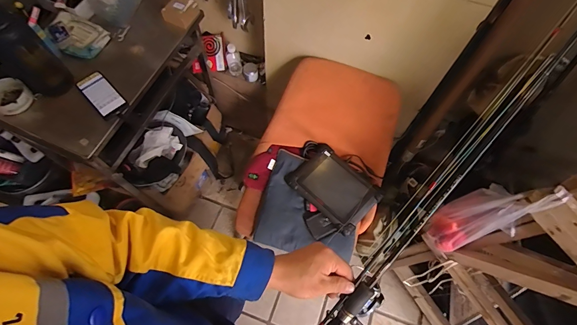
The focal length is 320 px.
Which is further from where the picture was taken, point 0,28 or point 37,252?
point 0,28

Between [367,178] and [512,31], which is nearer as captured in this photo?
[512,31]

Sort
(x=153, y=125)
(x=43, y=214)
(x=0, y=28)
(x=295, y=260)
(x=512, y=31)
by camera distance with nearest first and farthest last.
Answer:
(x=43, y=214) → (x=295, y=260) → (x=0, y=28) → (x=512, y=31) → (x=153, y=125)

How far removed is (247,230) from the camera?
3.817 ft

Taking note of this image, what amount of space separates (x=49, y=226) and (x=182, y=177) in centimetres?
108.5

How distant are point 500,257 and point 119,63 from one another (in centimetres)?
128.5

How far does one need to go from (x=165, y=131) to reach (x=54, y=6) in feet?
1.655

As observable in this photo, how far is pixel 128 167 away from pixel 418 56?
3.425 ft

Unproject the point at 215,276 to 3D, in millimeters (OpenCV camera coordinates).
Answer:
(-99, 154, 428)

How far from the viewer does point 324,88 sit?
113.0cm

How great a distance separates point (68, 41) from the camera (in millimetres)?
995

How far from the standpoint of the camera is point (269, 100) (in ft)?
4.773

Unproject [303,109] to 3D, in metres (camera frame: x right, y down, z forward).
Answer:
(0.058, -0.197, 1.192)

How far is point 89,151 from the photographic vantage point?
2.908 feet

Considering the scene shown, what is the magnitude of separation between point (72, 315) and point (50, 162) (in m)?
1.502

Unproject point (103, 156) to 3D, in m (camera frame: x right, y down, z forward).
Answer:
(-0.590, -0.020, 1.015)

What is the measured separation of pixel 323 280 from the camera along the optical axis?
468 mm

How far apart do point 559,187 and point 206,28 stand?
4.337ft

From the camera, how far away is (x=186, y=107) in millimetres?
1474

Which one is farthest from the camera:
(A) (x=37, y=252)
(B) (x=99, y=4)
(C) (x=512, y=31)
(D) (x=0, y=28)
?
(B) (x=99, y=4)

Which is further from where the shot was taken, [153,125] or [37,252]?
[153,125]

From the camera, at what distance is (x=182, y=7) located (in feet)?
3.397

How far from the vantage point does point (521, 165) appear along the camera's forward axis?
119.8 centimetres
